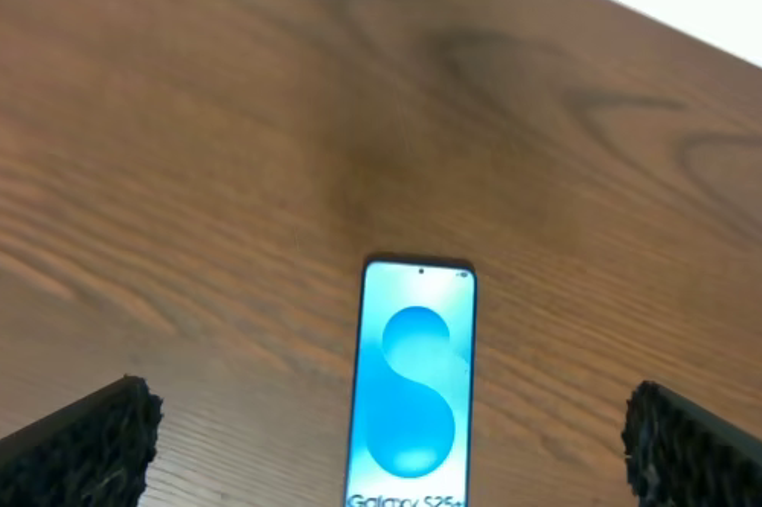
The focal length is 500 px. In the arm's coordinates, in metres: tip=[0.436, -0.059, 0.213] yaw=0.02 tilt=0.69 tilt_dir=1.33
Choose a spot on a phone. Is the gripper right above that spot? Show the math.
Phone: pixel (410, 433)
Where the gripper would land: (318, 359)
Offset right in the picture ≈ 0.056 m
Offset up in the picture ≈ -0.042 m
Picture right, in the arm's axes = (cos(yaw), sin(yaw)) = (cos(0.02), sin(0.02)) = (1.000, 0.020)
Picture up, in the arm's axes = (-sin(yaw), cos(yaw)) = (-0.020, 1.000)
Move = offset right × picture right + offset up × picture up = 0.056 × (1.000, 0.020) + (-0.042) × (-0.020, 1.000) = (0.057, -0.041) m
Target = tip + move = (0.436, -0.059) + (0.057, -0.041) = (0.493, -0.100) m
Distance to move = √(0.057² + (-0.041)²) = 0.070 m
Lined up (within 0.02 m)? 0.070 ≥ 0.02, so no
